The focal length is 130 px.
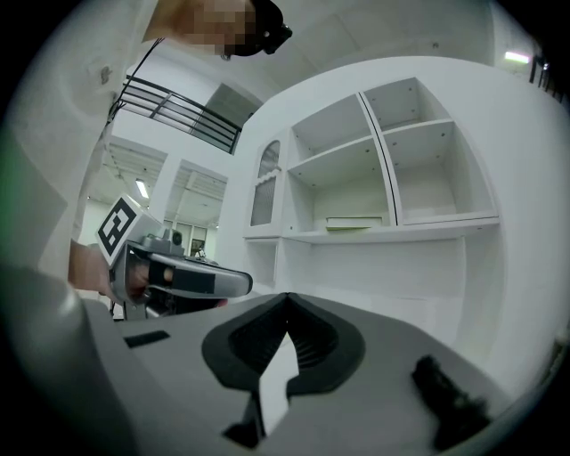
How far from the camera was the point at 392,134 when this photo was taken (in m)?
0.32

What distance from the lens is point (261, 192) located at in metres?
0.71

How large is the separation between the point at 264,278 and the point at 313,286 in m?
0.31

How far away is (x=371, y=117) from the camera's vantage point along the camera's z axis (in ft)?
1.20

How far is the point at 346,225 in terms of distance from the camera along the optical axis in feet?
1.17

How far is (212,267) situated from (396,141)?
1.981ft

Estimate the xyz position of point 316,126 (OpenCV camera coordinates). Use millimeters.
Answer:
(171, -578, 660)

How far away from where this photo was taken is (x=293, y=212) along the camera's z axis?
2.027ft

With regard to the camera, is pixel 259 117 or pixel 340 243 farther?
pixel 259 117

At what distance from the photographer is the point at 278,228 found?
1.818 ft

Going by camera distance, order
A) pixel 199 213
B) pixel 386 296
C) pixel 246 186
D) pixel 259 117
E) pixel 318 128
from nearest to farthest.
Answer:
pixel 386 296, pixel 318 128, pixel 246 186, pixel 259 117, pixel 199 213

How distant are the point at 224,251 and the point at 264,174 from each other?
1.12 m

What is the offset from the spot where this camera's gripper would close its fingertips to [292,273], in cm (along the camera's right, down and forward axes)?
(3.3, 15.4, 47.4)

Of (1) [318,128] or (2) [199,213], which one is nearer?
(1) [318,128]

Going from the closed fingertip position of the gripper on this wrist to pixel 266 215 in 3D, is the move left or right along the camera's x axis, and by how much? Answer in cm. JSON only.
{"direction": "left", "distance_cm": 8.9}

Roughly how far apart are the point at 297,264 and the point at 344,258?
216 mm

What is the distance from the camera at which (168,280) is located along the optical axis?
9.3 centimetres

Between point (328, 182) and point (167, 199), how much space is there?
1.92m

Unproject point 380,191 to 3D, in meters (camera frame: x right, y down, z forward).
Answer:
(0.423, -0.164, 0.525)

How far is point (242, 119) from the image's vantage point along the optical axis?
9.312ft

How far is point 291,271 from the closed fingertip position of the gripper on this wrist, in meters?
0.49

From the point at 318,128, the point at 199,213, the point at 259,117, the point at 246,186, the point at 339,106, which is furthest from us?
the point at 199,213

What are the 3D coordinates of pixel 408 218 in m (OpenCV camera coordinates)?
(0.485, -0.035, 0.430)

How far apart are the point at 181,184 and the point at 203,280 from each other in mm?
3179

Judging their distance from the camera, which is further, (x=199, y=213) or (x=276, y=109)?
(x=199, y=213)

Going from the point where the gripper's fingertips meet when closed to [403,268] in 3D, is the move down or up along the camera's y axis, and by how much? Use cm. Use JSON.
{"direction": "down", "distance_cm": 10.5}

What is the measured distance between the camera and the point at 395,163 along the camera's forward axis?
444 millimetres
